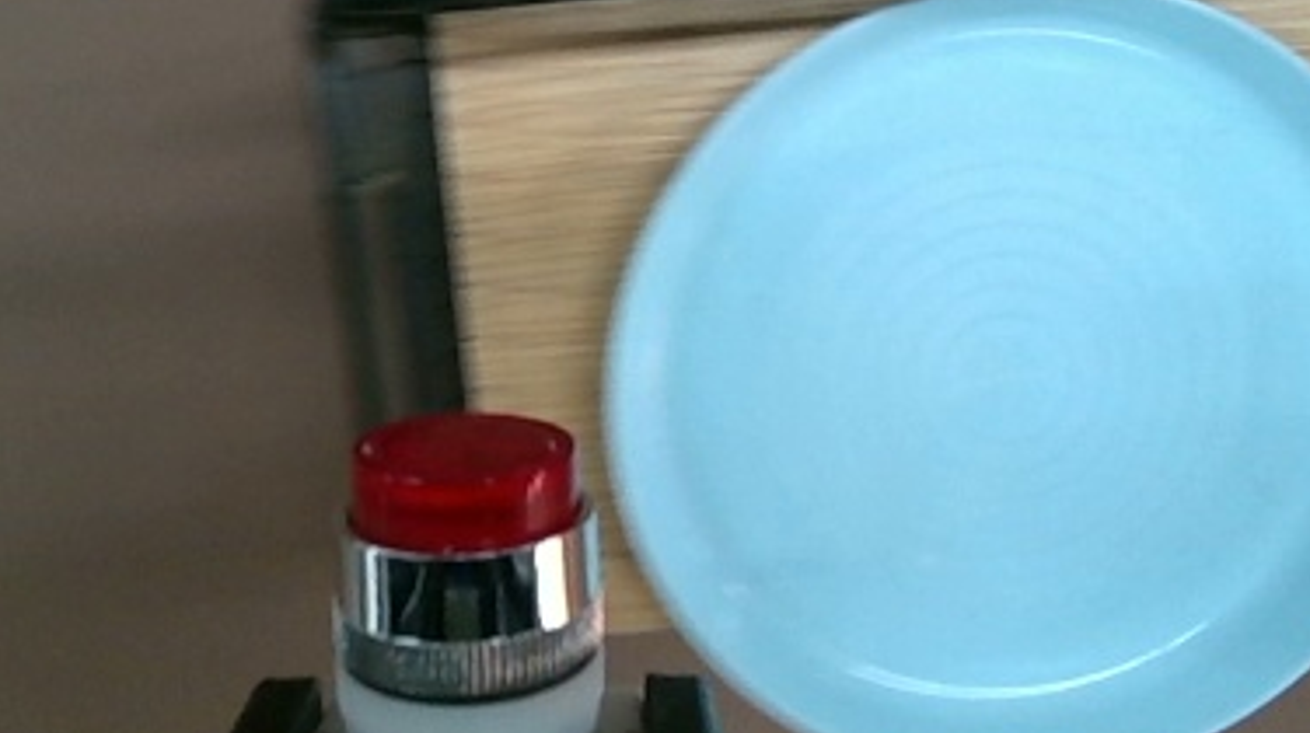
Of the red button and the light-blue plate located at <1032, 347>, the narrower object in reality is the red button.
To be in the horizontal centre of the wrist-camera image, the red button would need to be nudged to the right.
Which way the light-blue plate located at <1032, 347> moves to reach the red button, left or right in the image: left.
toward the light-blue plate located at <1032, 347>, the camera-relative depth direction for the red button: farther
